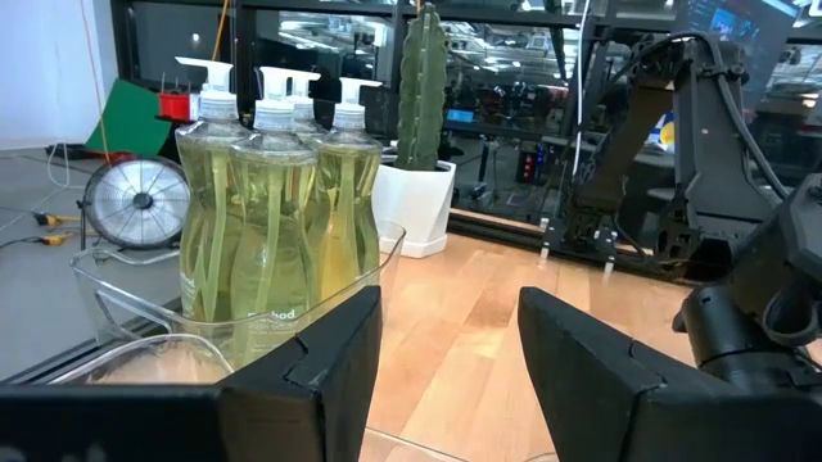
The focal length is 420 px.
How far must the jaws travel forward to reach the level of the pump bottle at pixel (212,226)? The forward offset of the pump bottle at pixel (212,226) from the gripper's fingertips along the gripper's pointing direction is 21.9 centimeters.
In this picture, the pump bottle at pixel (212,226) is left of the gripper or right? The pump bottle at pixel (212,226) is positioned to the gripper's left.
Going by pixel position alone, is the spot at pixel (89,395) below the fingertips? Yes.
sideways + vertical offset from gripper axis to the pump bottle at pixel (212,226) The sideways and vertical offset from the gripper's axis to the pump bottle at pixel (212,226) is 17.4 centimeters to the left and 5.2 centimeters down.
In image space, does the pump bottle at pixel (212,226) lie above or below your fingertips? In the 2D image, the pump bottle at pixel (212,226) is above the fingertips.
